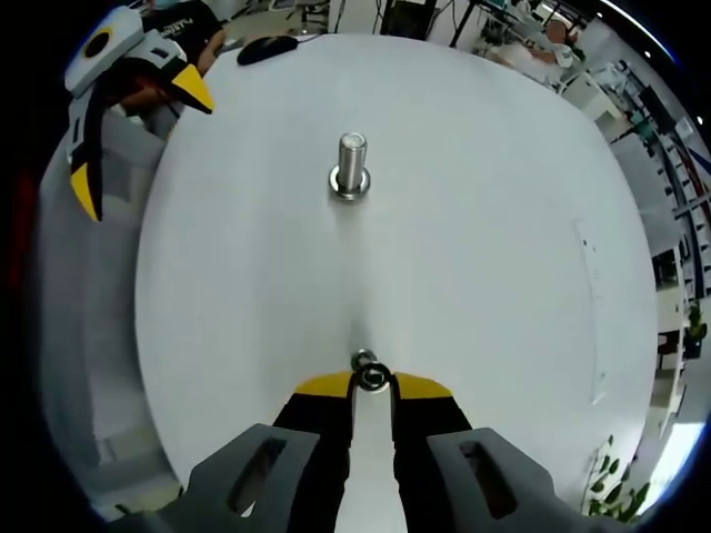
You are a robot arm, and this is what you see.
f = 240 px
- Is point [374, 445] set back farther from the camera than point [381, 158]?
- No
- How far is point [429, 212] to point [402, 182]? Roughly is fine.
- About 39 mm
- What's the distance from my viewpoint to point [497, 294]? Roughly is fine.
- About 202 mm
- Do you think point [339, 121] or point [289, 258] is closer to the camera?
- Point [289, 258]
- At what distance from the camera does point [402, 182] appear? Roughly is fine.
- About 216 mm
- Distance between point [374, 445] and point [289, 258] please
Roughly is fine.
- About 178 mm
